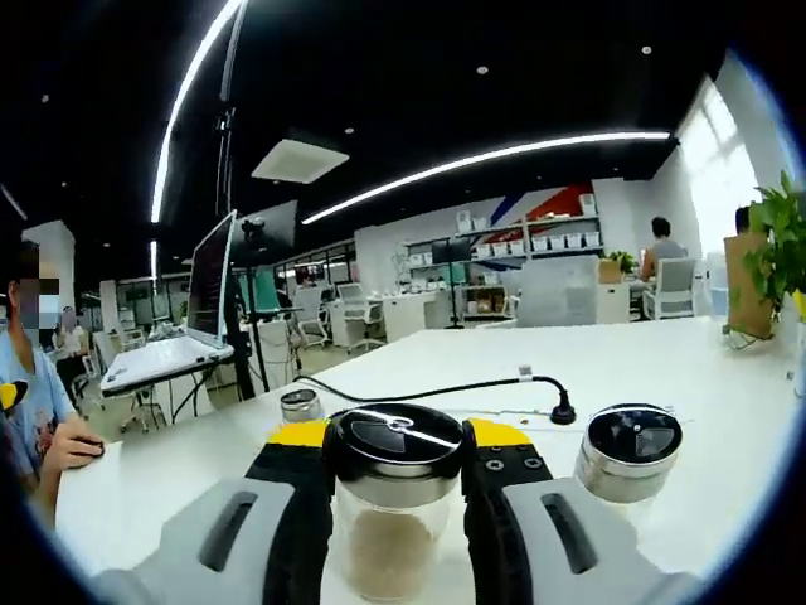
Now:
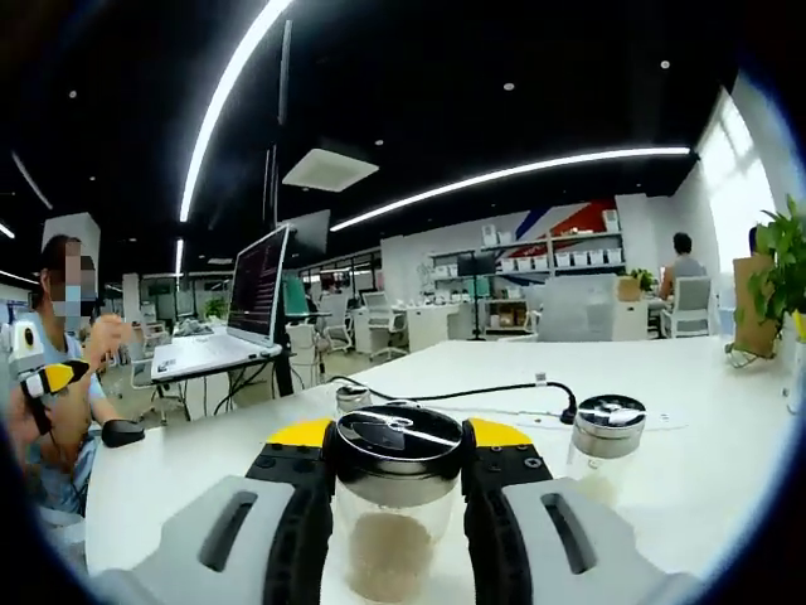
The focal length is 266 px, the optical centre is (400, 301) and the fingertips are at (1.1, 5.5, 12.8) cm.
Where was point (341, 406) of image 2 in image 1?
[287, 415]
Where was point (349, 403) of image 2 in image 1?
[296, 413]
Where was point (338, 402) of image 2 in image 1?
[282, 411]
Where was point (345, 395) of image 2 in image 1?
[289, 403]
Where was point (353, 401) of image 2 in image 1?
[299, 410]
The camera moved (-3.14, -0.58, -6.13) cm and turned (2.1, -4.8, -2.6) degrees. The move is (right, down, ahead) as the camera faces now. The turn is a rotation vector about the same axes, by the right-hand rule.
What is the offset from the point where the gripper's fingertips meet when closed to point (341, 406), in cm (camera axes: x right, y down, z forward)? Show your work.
Match in image 1: (287, 415)
Lens distortion: too large to triangulate
Estimated depth ≈ 31.0 cm
Right of the camera ≈ -7.4 cm
Down from the camera ≈ 13.2 cm
From the fingertips = (right, down, depth) - fingertips = (-7.4, 13.2, 31.0) - (1.1, 5.5, 12.8) = (-8.5, 7.7, 18.2) cm
Would closing now pinch that exact spot? no
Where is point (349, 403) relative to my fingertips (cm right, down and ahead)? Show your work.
Match in image 1: (296, 413)
Lens distortion: too large to triangulate
Estimated depth ≈ 30.9 cm
Right of the camera ≈ -6.4 cm
Down from the camera ≈ 12.8 cm
From the fingertips = (right, down, depth) - fingertips = (-6.4, 12.8, 30.9) - (1.1, 5.5, 12.8) = (-7.5, 7.3, 18.1) cm
Would closing now pinch that exact spot? no
